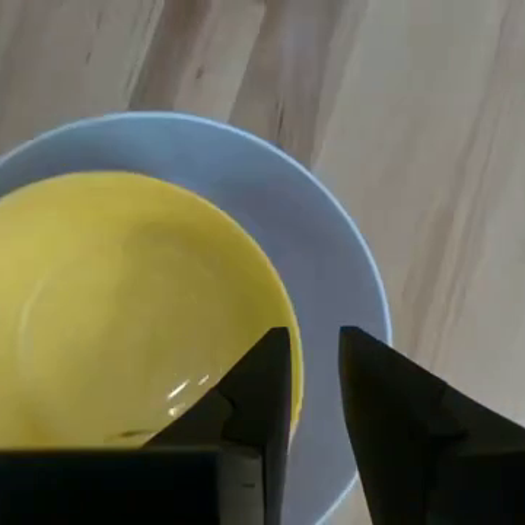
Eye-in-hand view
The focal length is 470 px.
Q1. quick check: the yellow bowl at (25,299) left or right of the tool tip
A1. Left, judging by the image.

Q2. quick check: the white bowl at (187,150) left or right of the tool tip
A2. Left, judging by the image.

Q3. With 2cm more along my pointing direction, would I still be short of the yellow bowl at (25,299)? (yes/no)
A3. Yes

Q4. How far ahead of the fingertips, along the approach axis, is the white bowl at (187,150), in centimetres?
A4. About 8.0cm.

